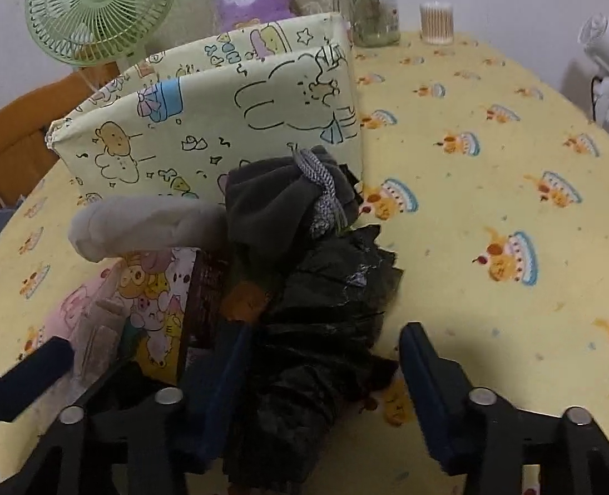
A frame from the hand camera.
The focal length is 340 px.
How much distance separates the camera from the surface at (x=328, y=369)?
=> Roughly 108 mm.
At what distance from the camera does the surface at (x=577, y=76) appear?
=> Roughly 536 mm.
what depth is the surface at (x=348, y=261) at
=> Roughly 124 mm.
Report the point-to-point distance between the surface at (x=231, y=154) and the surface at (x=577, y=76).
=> Roughly 841 mm.
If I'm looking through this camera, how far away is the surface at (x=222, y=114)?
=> Roughly 163 mm.
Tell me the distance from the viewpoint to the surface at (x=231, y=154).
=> Roughly 181 mm.
